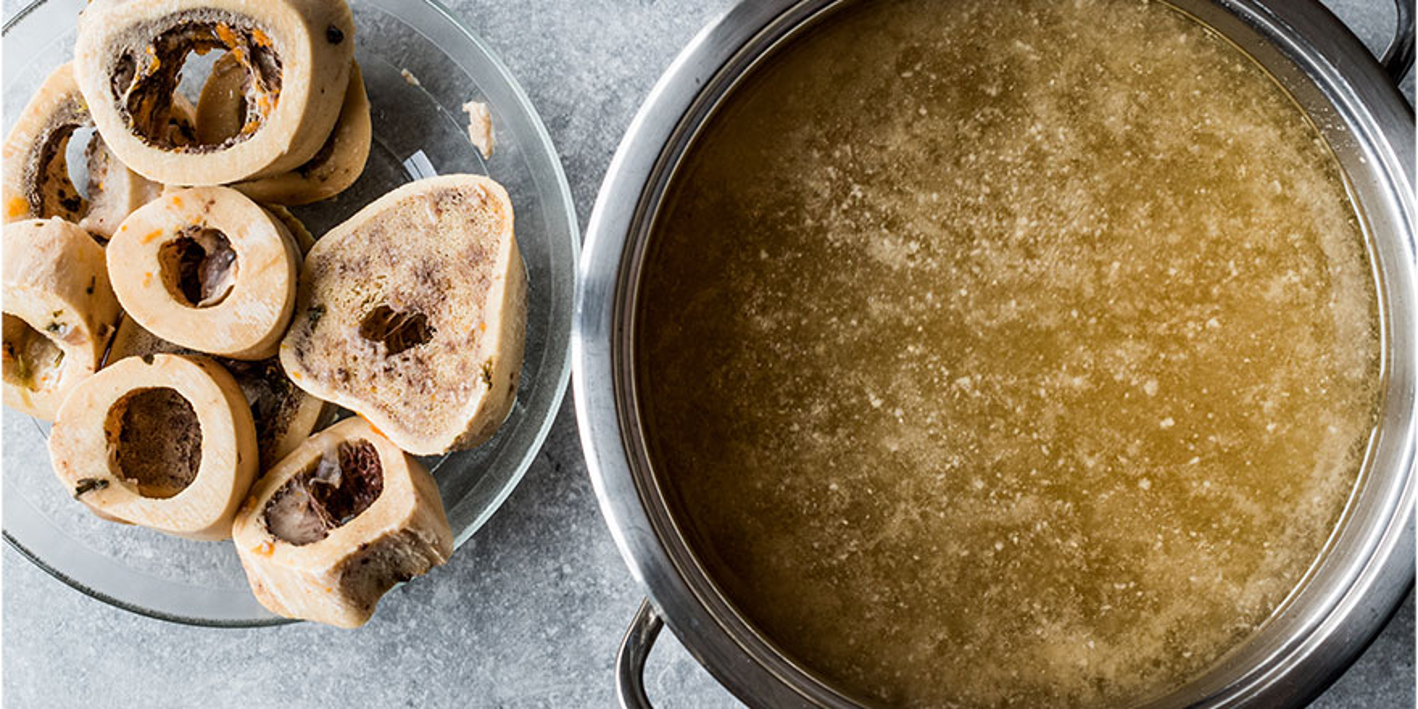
What's the bone marrow at (416, 315)'s width, in cm?
=> 6.2 cm
How far away from the viewer does the bone marrow at (416, 315) sit, in cm?
=> 37.1 cm
